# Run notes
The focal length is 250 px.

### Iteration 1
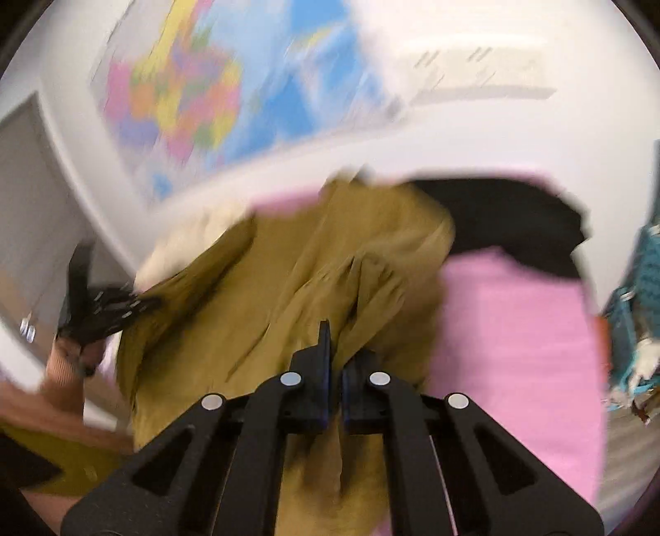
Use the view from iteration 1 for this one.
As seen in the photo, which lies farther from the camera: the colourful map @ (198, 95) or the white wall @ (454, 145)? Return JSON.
{"estimate": "colourful map"}
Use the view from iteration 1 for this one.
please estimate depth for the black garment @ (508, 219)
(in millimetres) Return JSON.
{"estimate_mm": 278}

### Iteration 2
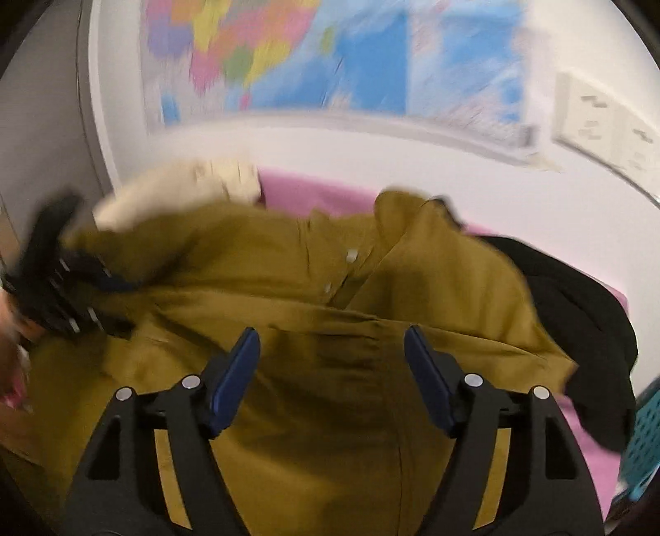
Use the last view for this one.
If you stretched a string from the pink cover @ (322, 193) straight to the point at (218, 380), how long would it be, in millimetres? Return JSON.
{"estimate_mm": 346}
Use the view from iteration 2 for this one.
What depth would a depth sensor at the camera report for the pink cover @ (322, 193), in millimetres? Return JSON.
{"estimate_mm": 381}
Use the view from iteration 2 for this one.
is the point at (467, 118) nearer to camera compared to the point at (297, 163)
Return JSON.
{"estimate": true}
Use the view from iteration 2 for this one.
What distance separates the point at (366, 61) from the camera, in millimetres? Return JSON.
{"estimate_mm": 236}
